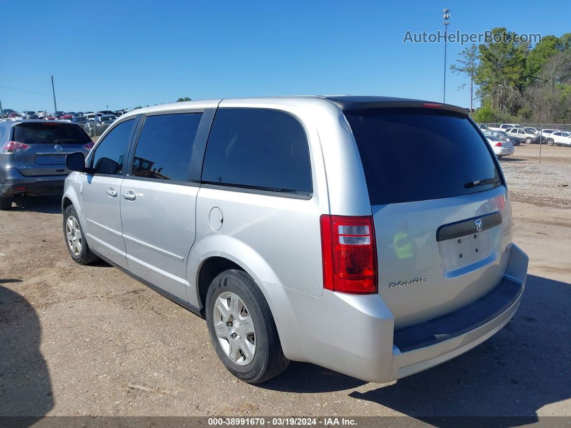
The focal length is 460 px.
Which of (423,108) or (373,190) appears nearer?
(373,190)

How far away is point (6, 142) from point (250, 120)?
7.47 m

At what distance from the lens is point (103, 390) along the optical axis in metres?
3.10

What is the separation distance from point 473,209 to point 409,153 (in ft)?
1.90

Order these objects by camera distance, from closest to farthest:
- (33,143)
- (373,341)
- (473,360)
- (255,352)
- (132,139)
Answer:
(373,341) < (255,352) < (473,360) < (132,139) < (33,143)

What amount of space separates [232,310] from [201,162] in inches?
43.5

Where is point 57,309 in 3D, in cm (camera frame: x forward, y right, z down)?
(440, -217, 91)

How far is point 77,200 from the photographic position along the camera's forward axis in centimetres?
529

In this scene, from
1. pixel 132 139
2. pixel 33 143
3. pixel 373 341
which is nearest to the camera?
pixel 373 341

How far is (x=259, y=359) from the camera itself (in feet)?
9.57

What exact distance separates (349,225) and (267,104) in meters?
1.13

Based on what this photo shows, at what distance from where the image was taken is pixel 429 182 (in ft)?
9.00

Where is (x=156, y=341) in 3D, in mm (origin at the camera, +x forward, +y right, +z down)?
(3777, -1055, 1039)

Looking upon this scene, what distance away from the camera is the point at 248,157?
3.09m

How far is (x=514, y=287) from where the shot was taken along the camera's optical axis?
328 centimetres

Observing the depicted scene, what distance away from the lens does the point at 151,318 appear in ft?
13.8

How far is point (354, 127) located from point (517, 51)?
64.1m

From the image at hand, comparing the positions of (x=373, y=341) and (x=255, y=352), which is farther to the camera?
(x=255, y=352)

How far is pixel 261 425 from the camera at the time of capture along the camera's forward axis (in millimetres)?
2758

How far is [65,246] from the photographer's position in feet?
21.6

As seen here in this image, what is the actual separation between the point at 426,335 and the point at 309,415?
35.3 inches

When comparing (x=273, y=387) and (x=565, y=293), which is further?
(x=565, y=293)

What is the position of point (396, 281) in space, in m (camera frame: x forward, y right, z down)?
(2.47, 0.60, 0.36)
